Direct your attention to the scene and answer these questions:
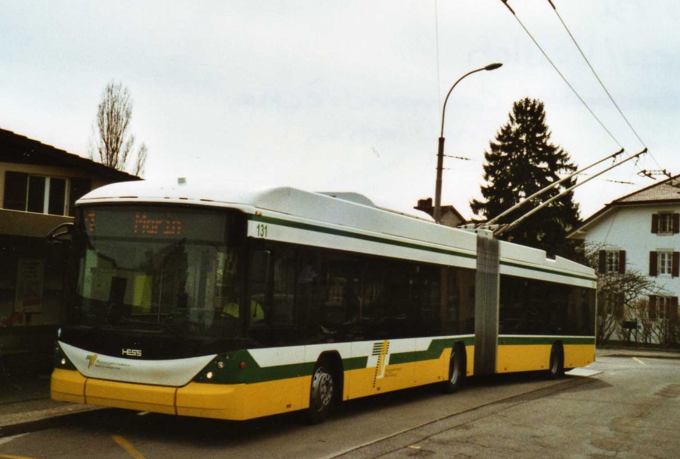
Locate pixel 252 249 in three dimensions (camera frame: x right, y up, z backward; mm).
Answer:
(-944, -211, -9028)

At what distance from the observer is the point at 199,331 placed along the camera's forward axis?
28.5 feet

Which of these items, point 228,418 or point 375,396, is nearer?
point 228,418

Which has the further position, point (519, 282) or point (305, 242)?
point (519, 282)

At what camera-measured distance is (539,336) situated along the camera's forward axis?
1933 centimetres

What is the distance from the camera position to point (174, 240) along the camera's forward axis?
29.2ft

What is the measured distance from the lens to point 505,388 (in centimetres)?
1726

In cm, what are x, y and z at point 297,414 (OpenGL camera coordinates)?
(-54, -237, -1077)

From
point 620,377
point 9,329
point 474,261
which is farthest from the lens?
point 620,377

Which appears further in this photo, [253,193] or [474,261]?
[474,261]

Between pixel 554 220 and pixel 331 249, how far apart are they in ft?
151

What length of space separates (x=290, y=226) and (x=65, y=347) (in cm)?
286

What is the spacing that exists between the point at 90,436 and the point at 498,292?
10298 mm

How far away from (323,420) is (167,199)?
359 cm

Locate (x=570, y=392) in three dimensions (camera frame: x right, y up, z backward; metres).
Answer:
(4.60, -3.25, -16.86)

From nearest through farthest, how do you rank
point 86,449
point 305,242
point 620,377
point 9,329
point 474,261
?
1. point 86,449
2. point 305,242
3. point 9,329
4. point 474,261
5. point 620,377

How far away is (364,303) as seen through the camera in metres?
11.7

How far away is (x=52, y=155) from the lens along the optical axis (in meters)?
18.4

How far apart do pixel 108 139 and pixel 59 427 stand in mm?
37950

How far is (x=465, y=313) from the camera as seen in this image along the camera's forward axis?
15.9 meters

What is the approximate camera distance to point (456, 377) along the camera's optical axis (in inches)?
616

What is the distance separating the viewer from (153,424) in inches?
397

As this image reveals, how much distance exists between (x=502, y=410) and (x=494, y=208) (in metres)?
43.9
